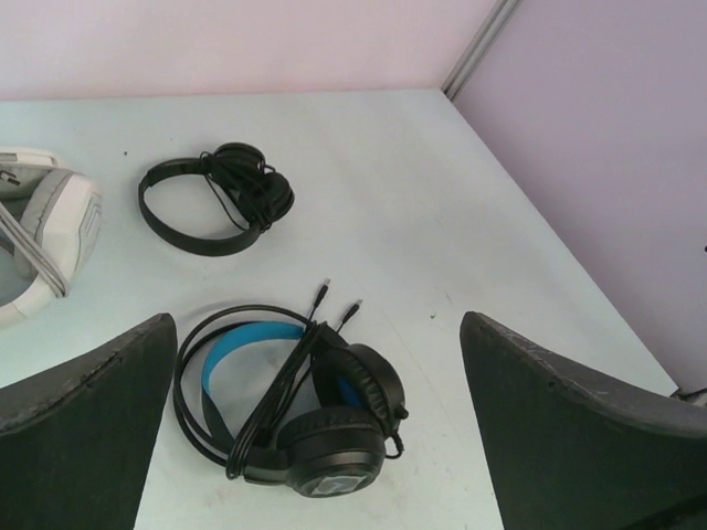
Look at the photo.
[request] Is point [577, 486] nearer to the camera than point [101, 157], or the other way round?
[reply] point [577, 486]
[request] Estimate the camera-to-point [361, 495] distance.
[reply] 48.0 centimetres
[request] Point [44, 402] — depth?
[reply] 7.5 centimetres
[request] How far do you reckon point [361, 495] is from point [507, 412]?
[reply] 41.9 centimetres
